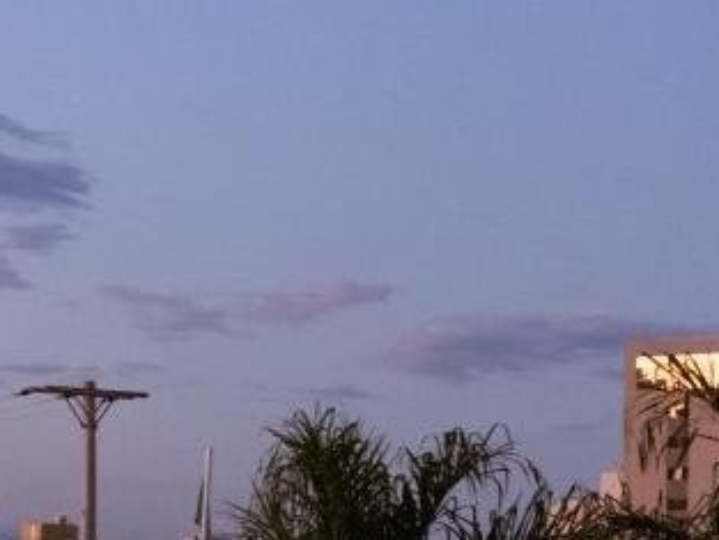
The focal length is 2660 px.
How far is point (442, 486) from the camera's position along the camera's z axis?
20.7 metres

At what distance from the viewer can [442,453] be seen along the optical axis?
817 inches

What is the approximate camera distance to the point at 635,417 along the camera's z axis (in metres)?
21.7

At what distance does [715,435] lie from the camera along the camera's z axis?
20319mm

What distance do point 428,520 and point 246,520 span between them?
56.0 inches

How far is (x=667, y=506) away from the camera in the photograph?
21104mm

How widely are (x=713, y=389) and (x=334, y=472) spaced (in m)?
2.94

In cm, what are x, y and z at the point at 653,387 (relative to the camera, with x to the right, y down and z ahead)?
(224, 90, 2037)

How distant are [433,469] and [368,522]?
66 centimetres

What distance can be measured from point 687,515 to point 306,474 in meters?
2.92

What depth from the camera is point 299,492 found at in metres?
20.6

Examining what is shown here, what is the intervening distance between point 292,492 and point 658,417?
2.88 meters

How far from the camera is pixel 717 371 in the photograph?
2205cm

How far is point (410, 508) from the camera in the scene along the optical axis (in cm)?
2071

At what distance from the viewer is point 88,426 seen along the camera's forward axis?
151 ft

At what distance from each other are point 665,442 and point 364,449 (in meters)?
2.30

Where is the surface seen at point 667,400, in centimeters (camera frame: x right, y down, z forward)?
(236, 101, 2052)

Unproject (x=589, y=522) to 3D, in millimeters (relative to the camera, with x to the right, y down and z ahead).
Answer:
(1734, 1909, 20104)
